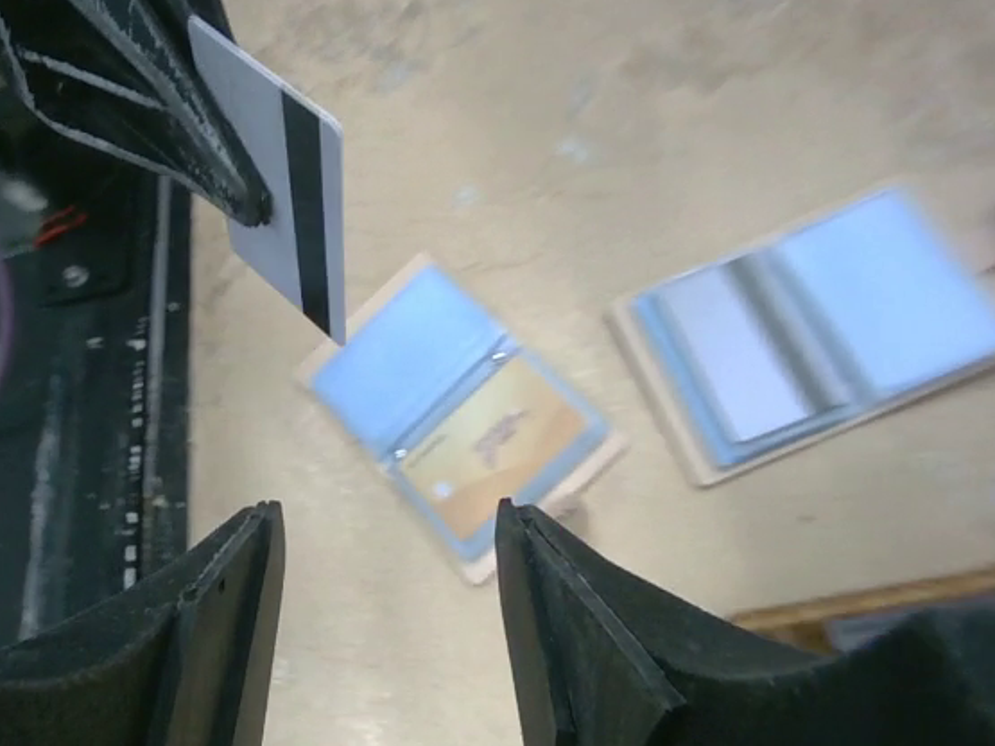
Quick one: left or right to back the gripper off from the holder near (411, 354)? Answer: Left.
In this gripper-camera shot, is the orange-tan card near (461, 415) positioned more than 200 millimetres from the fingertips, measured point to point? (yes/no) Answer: Yes.
